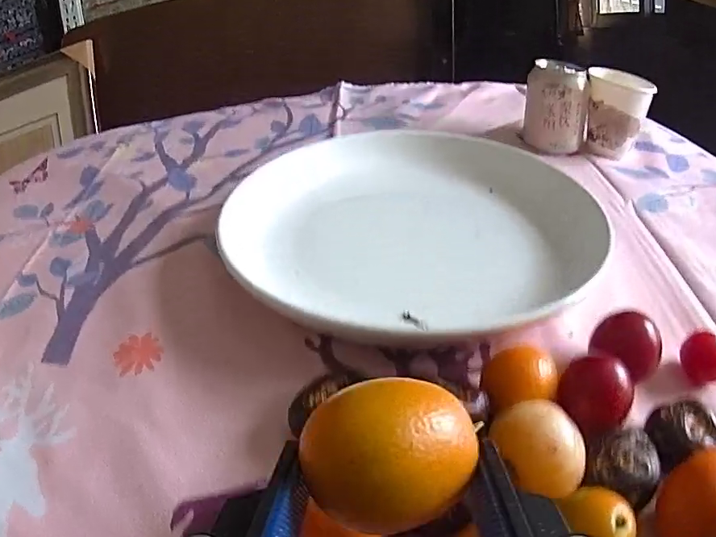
Would shifting the paper cup to the left, in the camera's view, reduce its clearance from the orange at pixel x=389, y=466?
yes
Knock the orange at pixel x=389, y=466 into the paper cup: which way does the paper cup go on camera, left or right?
right
Zoomed in at the top of this image and scrolling down, which of the paper cup or the orange at pixel x=389, y=466 comes into view first?
the paper cup
